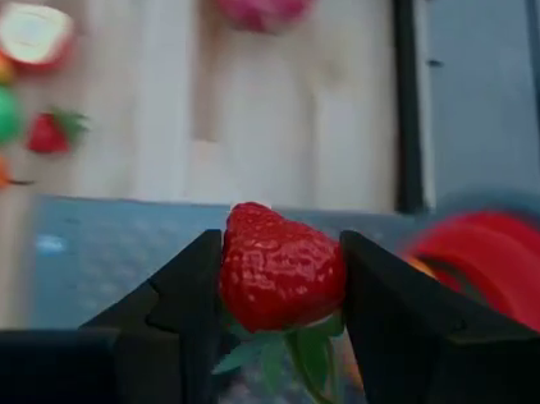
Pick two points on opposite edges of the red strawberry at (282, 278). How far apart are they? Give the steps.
Physical size ~ 2.7 cm
Edge pixels: (282, 216), (282, 329)
Size in pixels = 329 - 216 = 113 px
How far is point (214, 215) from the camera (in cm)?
23.5
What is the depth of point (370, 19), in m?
0.46
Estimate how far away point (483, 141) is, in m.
1.58
